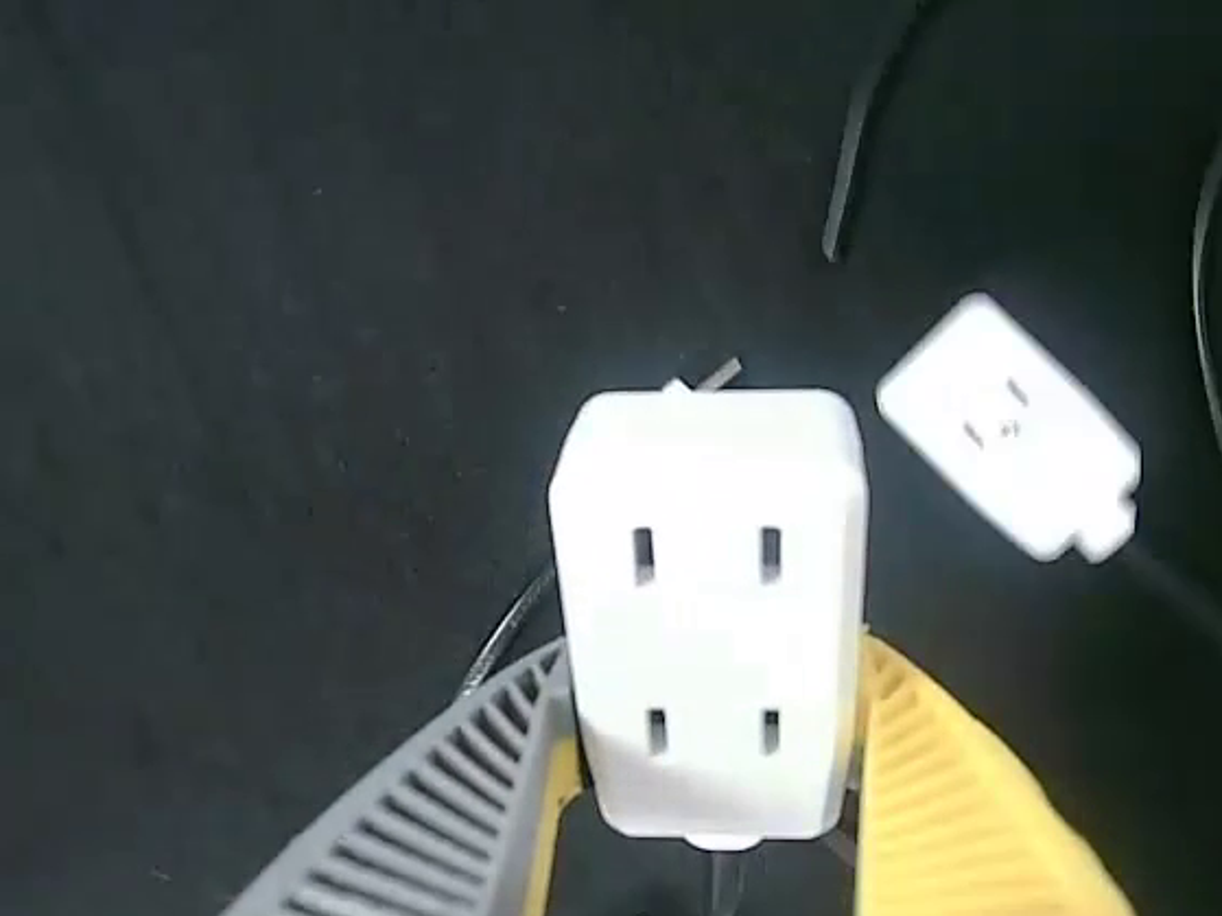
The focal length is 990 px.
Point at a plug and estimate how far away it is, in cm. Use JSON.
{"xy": [976, 398], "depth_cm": 19.6}
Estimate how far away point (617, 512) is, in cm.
10.6
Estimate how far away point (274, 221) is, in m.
0.236
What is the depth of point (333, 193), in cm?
23.3
